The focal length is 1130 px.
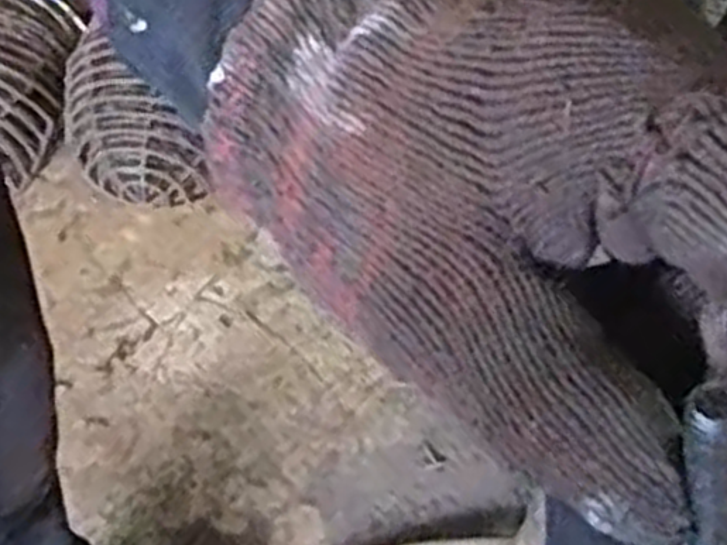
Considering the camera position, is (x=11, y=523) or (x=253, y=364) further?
(x=253, y=364)

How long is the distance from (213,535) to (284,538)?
2.75 inches

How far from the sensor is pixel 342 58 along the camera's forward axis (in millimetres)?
207

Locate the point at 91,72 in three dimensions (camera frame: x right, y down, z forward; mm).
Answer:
(-326, -240, 1369)

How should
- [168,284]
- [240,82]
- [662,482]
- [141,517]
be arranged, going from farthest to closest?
[168,284] → [141,517] → [240,82] → [662,482]

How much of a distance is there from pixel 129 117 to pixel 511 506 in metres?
0.63

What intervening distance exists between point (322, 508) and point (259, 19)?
0.99 metres

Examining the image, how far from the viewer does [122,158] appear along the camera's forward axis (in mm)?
1358

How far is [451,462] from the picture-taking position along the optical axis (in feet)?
3.90

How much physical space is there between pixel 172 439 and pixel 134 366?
0.10 m

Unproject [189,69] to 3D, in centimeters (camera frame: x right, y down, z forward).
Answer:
(-3.8, -4.4, 24.5)

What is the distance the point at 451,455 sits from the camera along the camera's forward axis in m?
1.19

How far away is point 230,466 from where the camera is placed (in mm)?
1196

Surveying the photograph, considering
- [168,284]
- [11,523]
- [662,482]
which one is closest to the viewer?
[662,482]

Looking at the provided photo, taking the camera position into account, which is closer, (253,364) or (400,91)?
(400,91)

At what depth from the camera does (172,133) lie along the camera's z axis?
4.390 feet

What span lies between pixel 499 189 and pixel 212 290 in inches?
45.36

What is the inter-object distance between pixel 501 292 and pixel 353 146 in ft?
0.12

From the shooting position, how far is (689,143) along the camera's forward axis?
16.6 cm

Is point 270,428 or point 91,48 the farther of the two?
point 91,48

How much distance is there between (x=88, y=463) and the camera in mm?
1205

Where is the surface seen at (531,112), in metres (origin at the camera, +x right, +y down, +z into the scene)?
(0.027, -0.026, 0.181)

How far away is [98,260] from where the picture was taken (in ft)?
4.39
